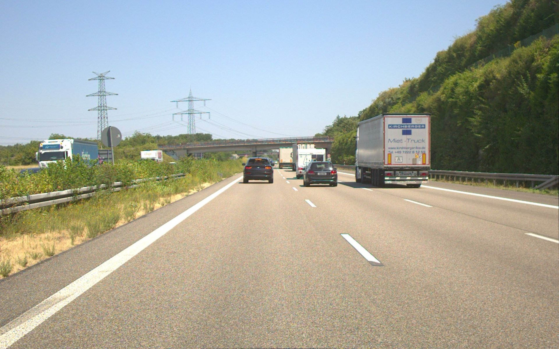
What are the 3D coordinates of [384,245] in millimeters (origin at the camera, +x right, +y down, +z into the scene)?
(1923, 1326, 17949)

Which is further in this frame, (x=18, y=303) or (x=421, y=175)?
(x=421, y=175)

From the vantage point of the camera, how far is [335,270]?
1385 centimetres

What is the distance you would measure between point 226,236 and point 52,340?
454 inches

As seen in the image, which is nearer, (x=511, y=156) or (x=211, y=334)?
(x=211, y=334)

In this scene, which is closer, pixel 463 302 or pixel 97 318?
pixel 97 318

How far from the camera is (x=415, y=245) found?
17735 millimetres

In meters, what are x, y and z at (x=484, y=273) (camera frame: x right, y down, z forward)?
(2.80, 1.38, 13.48)

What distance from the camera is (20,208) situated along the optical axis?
19.0 meters

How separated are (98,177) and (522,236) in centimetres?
1307

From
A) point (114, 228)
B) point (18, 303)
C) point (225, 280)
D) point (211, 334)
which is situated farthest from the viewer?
point (114, 228)

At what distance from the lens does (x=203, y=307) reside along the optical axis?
10365 mm

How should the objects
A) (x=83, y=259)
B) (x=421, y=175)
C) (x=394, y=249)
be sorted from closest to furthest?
(x=83, y=259) → (x=394, y=249) → (x=421, y=175)

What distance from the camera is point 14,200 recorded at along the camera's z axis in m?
18.4

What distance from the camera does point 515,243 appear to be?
60.0 feet

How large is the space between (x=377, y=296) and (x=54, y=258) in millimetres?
6206

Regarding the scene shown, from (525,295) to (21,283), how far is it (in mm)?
5950

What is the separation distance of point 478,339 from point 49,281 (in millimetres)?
5990

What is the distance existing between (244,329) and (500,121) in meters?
63.4

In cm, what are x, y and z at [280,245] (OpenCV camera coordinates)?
(5, 131, 1774)

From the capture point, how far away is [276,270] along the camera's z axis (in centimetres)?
1377

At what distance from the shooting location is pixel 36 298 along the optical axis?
10867 mm

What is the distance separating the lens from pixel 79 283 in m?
12.1
